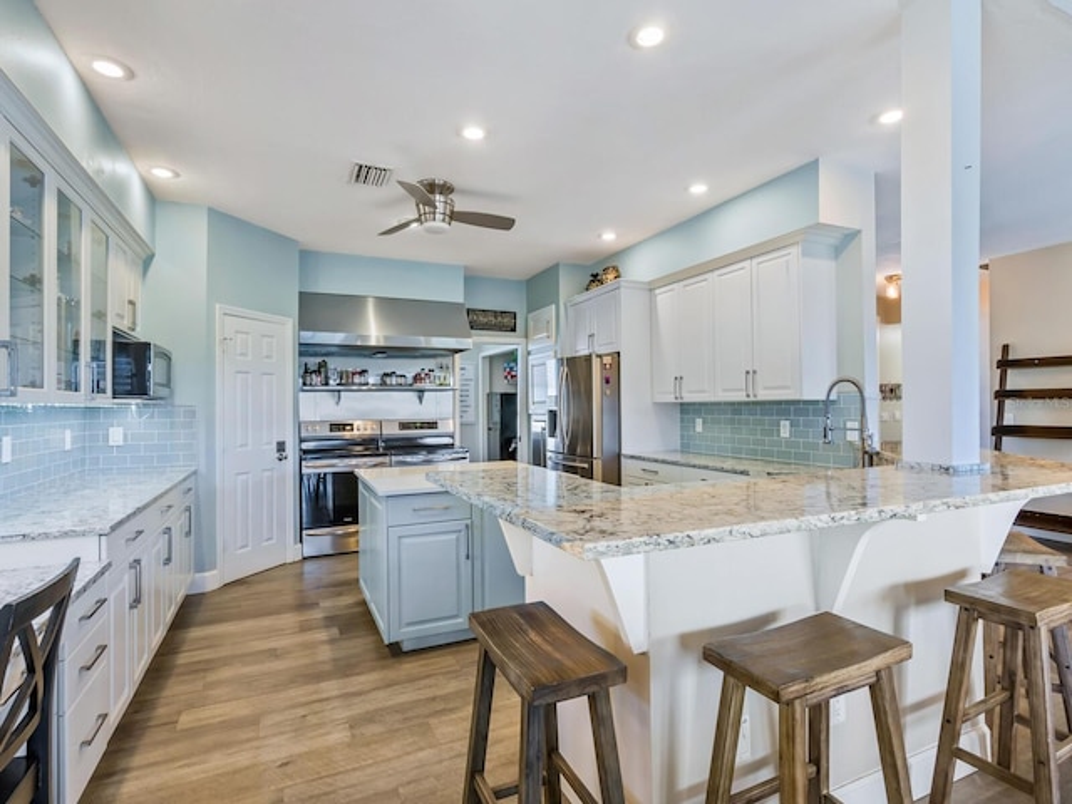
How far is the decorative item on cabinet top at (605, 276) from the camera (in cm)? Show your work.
Edge pixels: (585, 287), (621, 273)
Real span ≈ 35.9 cm
Apparent span = √((621 - 585)² + (287 - 273)²) = 39 px
Focal length ≈ 550 px
Depth = focal length × real span / apparent span = 550 × 35.9 / 39 = 506.3 cm
